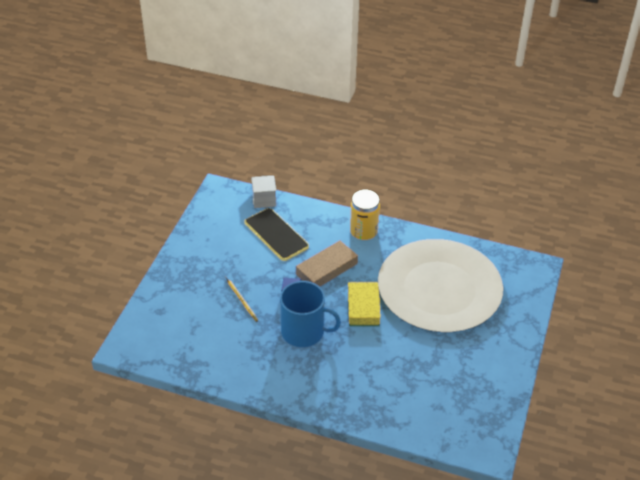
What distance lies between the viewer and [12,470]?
2.657 meters

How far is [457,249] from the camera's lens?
2.299 metres

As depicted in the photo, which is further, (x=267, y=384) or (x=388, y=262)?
(x=388, y=262)

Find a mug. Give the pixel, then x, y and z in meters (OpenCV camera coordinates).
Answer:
[304,324], at (-0.031, 0.168, 2.066)

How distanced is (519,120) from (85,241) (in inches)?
61.56

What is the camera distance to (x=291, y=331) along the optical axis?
2.090m

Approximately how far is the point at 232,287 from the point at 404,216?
121.2 cm

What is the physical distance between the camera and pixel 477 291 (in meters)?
2.224

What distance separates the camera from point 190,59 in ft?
12.589

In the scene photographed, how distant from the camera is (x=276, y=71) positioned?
374.4 cm

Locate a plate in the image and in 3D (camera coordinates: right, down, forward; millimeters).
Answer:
[440,285], at (259, 98, 2236)

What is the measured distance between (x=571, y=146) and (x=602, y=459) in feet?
4.142

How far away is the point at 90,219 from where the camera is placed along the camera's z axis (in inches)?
130.05

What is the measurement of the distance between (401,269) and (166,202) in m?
1.305

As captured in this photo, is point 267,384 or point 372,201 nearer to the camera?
point 267,384

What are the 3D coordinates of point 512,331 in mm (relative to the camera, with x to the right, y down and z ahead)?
(399, 190, 2154)

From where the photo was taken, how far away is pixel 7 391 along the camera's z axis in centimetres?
283.0

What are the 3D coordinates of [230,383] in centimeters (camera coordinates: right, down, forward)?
(-17.7, 28.3, 205.2)

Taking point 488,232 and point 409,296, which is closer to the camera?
point 409,296
